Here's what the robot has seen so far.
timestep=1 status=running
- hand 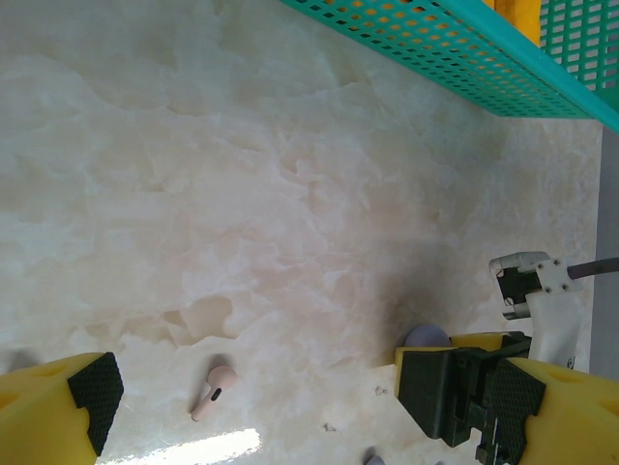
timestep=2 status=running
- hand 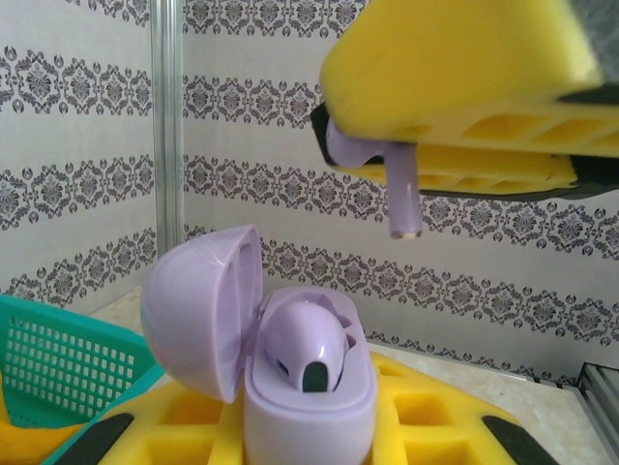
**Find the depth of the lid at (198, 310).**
5.4 centimeters.

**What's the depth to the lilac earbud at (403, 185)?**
7.3 centimeters.

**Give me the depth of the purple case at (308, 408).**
5.1 centimeters.

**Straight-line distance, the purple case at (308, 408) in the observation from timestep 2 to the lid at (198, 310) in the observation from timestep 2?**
2.0 centimeters.

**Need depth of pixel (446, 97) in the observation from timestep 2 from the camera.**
5.8 centimeters.

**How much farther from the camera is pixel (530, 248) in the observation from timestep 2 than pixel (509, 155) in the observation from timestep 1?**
15.2 centimeters.

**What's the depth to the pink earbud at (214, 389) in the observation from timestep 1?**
21.1 centimeters.

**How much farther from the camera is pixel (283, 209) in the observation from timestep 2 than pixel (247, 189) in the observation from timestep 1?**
43.1 centimeters.

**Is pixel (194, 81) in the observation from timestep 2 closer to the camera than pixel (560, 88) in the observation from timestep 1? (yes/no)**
No.

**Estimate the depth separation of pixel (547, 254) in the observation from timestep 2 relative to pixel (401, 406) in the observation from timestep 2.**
48.5 centimeters.

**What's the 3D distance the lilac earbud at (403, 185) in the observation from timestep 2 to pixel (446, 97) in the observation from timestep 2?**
1.9 centimeters.

